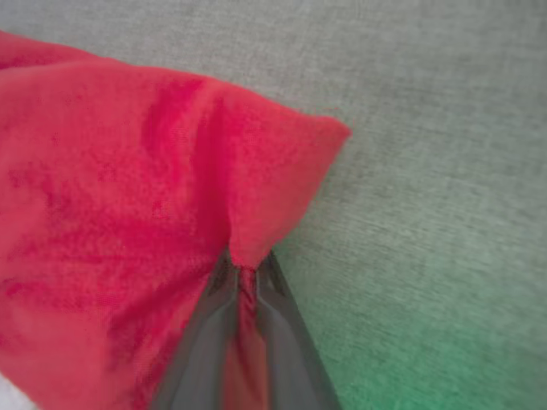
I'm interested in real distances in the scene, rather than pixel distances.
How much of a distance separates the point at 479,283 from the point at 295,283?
0.158 feet

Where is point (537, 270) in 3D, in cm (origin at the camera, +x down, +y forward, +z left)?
(1.7, 7.7, -6.7)

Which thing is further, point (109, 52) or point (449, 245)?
point (109, 52)

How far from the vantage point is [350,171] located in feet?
0.288

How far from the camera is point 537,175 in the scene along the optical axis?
0.079m

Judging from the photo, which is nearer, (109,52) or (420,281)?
(420,281)

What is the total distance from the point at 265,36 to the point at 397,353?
0.354 ft

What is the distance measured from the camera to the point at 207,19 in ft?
0.344

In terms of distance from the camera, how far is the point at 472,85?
3.34 inches

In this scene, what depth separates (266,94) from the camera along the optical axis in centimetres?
9.6

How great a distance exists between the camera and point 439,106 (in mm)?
86

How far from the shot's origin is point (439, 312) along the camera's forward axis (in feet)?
0.262

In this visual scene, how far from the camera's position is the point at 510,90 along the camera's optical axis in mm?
83

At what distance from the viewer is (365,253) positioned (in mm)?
85

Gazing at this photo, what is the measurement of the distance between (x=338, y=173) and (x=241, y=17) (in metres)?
0.068

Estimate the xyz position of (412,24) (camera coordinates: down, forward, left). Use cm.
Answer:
(-5.6, 9.0, -4.3)

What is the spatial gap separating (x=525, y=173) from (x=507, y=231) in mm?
16

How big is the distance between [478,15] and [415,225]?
0.066 metres

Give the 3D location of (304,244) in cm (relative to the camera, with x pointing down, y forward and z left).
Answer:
(1.2, 8.8, -0.9)

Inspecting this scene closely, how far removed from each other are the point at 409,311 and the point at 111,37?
0.496 feet

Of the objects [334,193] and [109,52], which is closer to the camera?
[334,193]
